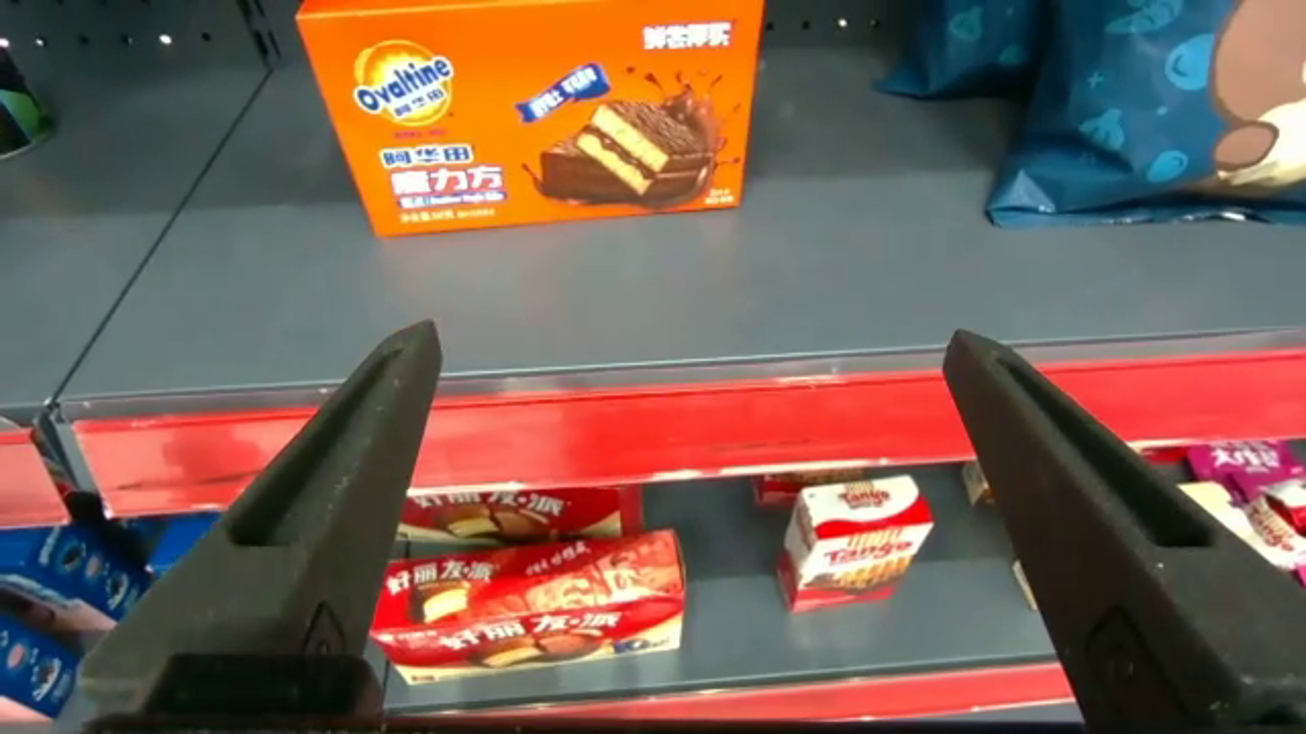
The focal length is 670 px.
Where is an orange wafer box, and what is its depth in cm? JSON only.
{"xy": [535, 113], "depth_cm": 28.0}
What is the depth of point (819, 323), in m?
0.28
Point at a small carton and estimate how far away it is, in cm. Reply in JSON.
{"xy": [854, 541], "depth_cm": 54.1}
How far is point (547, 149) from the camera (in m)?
0.29
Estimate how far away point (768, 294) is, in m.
0.29
